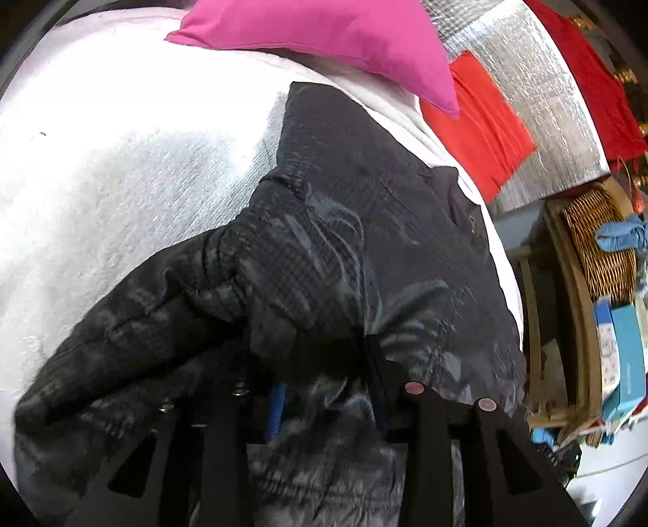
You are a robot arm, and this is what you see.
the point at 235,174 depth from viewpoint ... 5.0in
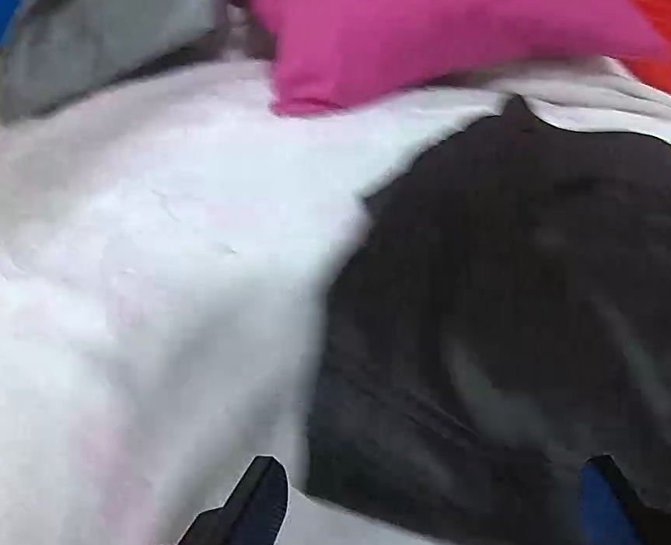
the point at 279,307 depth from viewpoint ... 9.2in
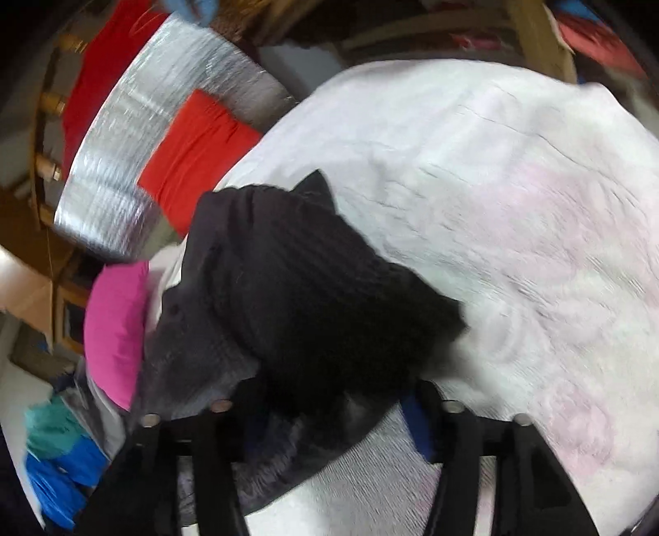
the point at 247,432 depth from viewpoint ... 2.8in
